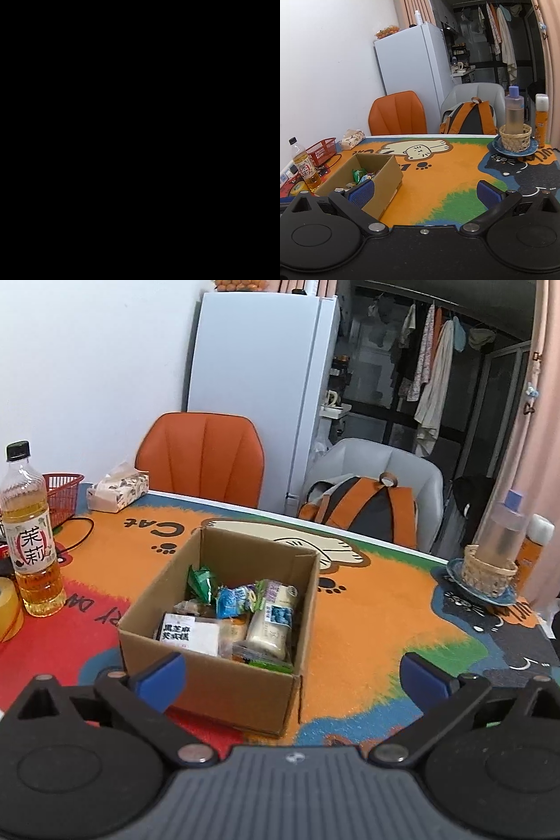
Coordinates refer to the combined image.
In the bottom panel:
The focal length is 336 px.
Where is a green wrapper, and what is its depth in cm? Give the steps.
Pixel: (201, 581)
Edge pixels: (200, 601), (205, 567)
Size in pixels = √((205 - 200)² + (601 - 567)²) = 34 px
Physical size ≈ 4.2 cm
Depth = focal length × physical size / size in pixels = 336 × 4.2 / 34 = 41.5 cm
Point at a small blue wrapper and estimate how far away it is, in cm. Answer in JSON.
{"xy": [232, 598], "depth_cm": 36.9}
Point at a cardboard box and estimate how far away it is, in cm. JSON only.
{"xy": [226, 636], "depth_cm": 32.3}
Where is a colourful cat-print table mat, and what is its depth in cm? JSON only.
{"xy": [369, 636], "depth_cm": 44.6}
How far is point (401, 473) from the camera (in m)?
1.032
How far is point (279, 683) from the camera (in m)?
0.239
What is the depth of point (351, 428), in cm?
308.3
